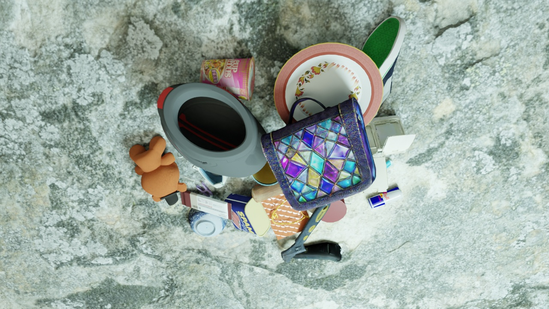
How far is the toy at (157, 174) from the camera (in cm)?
98.9
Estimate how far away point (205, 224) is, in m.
1.085
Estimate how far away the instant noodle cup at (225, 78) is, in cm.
86.4
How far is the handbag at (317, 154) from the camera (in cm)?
82.1
